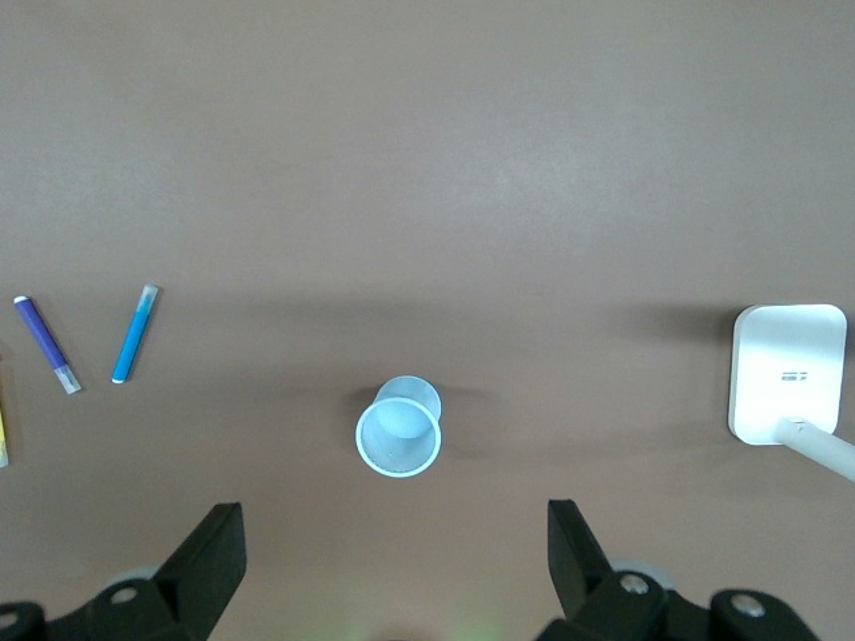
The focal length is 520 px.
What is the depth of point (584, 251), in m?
0.60
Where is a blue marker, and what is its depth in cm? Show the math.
Location: (24, 306)
Opposite edges: (20, 297), (75, 391)
Apparent size = sqrt((75 - 20)^2 + (391 - 297)^2) = 109 px
True size ≈ 13.1 cm
Distance = focal length * true size / apparent size = 520 * 13.1 / 109 = 62.5 cm
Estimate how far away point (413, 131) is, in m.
0.58
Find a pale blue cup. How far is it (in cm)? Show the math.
Location: (398, 437)
Opposite edges: (398, 377), (398, 477)
Apparent size = 477 - 377 = 100 px
True size ≈ 11.8 cm
Distance = focal length * true size / apparent size = 520 * 11.8 / 100 = 61.4 cm
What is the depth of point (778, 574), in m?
0.66
